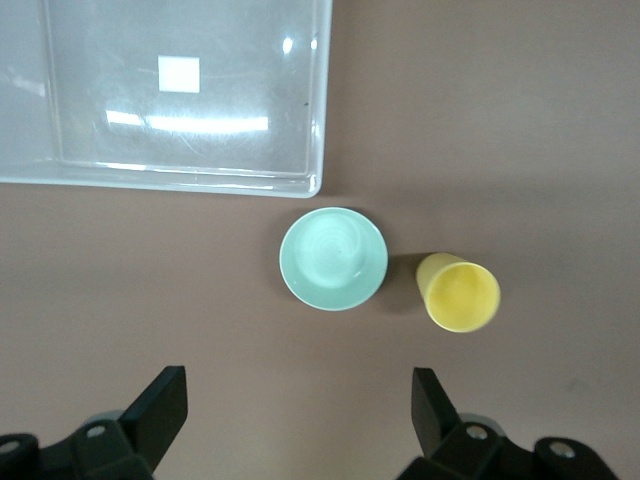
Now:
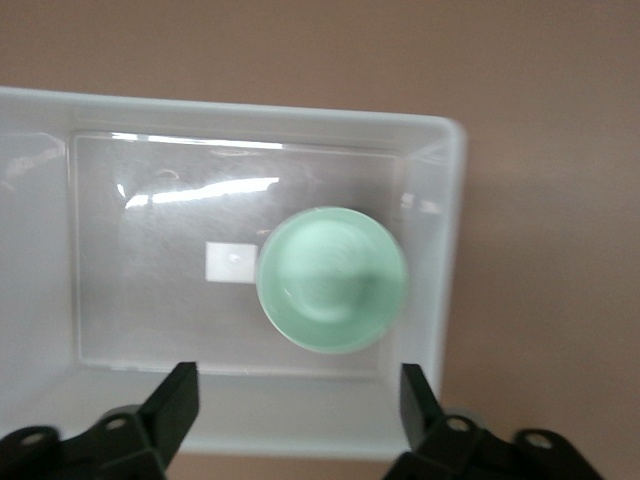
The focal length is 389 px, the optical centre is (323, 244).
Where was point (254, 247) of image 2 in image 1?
[198, 60]
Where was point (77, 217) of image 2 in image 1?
[49, 31]
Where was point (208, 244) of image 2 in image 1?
[159, 57]
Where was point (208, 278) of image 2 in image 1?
[161, 88]
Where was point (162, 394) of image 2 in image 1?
on the gripper
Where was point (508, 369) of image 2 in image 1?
[417, 173]
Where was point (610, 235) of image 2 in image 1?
[505, 51]
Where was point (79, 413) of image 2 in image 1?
[56, 175]
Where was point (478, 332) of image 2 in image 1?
[390, 139]
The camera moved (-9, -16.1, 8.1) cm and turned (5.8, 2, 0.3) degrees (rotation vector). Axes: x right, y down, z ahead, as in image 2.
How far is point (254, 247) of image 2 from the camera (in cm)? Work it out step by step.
In image 1: (198, 60)
Lens distortion: small
Without the rotation = (198, 60) rotated by (-5.8, -2, -0.3) degrees = (188, 105)
Parallax in y = 105 - 247 = -142 px
Pixels from centre = 105 - 244 = -139 px
Depth = (focal length * move down - pixels from centre * move ahead) / parallax = (389 * (-16.1) - (-139) * 8.1) / (-142) = (-6262.9 - (-1125.9)) / (-142) = -5137 / (-142) = 36.2 cm
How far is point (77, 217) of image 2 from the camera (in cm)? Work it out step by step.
In image 1: (49, 31)
Lens distortion: small
Without the rotation = (49, 31) rotated by (-5.8, -2, -0.3) degrees = (41, 77)
Parallax in y = 77 - 217 = -140 px
Pixels from centre = 77 - 244 = -167 px
Depth = (focal length * move down - pixels from centre * move ahead) / parallax = (389 * (-16.1) - (-167) * 8.1) / (-140) = (-6262.9 - (-1352.7)) / (-140) = -4910.2 / (-140) = 35.1 cm
